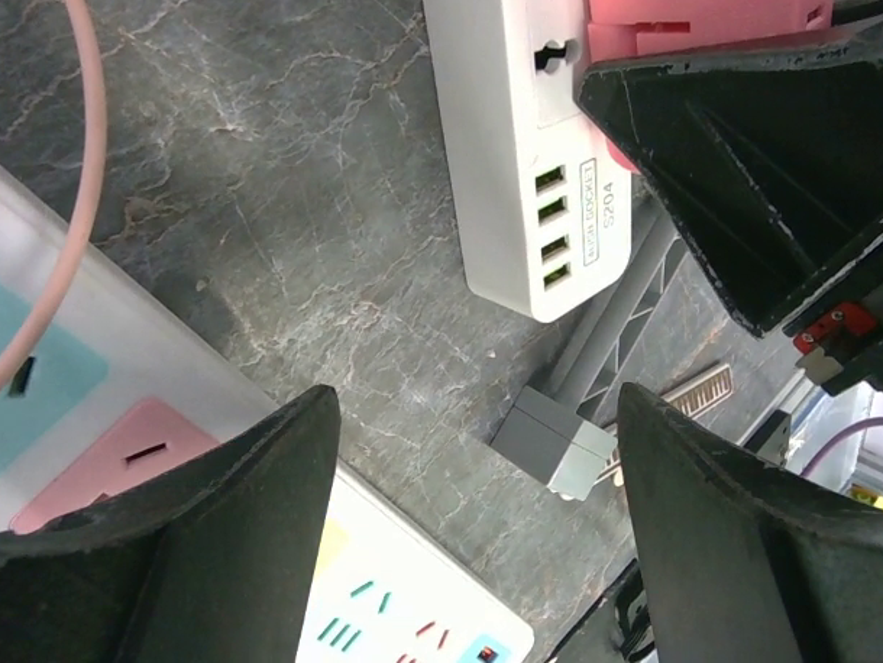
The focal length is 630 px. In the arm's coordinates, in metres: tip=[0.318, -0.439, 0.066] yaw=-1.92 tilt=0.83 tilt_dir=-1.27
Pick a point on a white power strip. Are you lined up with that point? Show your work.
White power strip: at (539, 181)
Spot straight below the gripper: (357, 326)
Gap right in the picture ~ 0.044 m
Gap up in the picture ~ 0.042 m
Picture right, in the arm's axes = (cos(yaw), sin(yaw)) = (cos(-1.92), sin(-1.92)) = (-0.342, -0.940)
Picture up, in the arm's axes = (-sin(yaw), cos(yaw)) = (0.940, -0.342)
Move = gap right * picture right + gap up * picture up = 0.044 * (-0.342, -0.940) + 0.042 * (0.940, -0.342) = (0.024, -0.056) m
New position = tip + move = (0.318, -0.439) + (0.024, -0.056) = (0.342, -0.495) m
Length of the move = sqrt(0.024**2 + (-0.056)**2) = 0.061 m
Lined up (within 0.02 m)? 0.061 >= 0.02, so no
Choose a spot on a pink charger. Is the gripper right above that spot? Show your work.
Pink charger: at (663, 10)
Spot straight below the gripper: (357, 326)
Gap right in the picture ~ 0.055 m
Gap up in the picture ~ 0.084 m
Picture right, in the arm's axes = (cos(yaw), sin(yaw)) = (cos(-1.92), sin(-1.92)) = (-0.342, -0.940)
Picture up, in the arm's axes = (-sin(yaw), cos(yaw)) = (0.940, -0.342)
Move = gap right * picture right + gap up * picture up = 0.055 * (-0.342, -0.940) + 0.084 * (0.940, -0.342) = (0.060, -0.080) m
New position = tip + move = (0.318, -0.439) + (0.060, -0.080) = (0.378, -0.519) m
Length of the move = sqrt(0.060**2 + (-0.080)**2) = 0.100 m
Lined up (within 0.02 m)? 0.100 >= 0.02, so no
